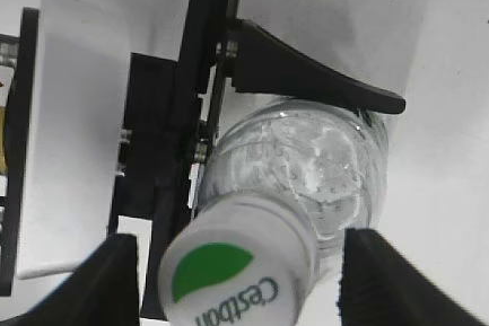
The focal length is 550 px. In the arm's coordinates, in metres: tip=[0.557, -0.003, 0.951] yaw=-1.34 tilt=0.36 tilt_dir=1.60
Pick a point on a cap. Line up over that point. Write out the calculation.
Cap: at (234, 284)
Going straight down, the gripper lands at: (243, 269)
Offset right in the picture ≈ -0.002 m
Offset up in the picture ≈ -0.005 m
Picture right, in the arm's axes = (cos(yaw), sin(yaw)) = (cos(-1.34), sin(-1.34)) = (0.229, -0.973)
Picture up, in the arm's axes = (-sin(yaw), cos(yaw)) = (0.973, 0.229)
Move = offset right × picture right + offset up × picture up = -0.002 × (0.229, -0.973) + (-0.005) × (0.973, 0.229) = (-0.005, 0.001) m
Target = tip + move = (0.557, -0.003) + (-0.005, 0.001) = (0.552, -0.002) m
Length of the move = √((-0.005)² + 0.001²) = 0.005 m
Already lined up (within 0.02 m)? 0.005 < 0.02, so yes
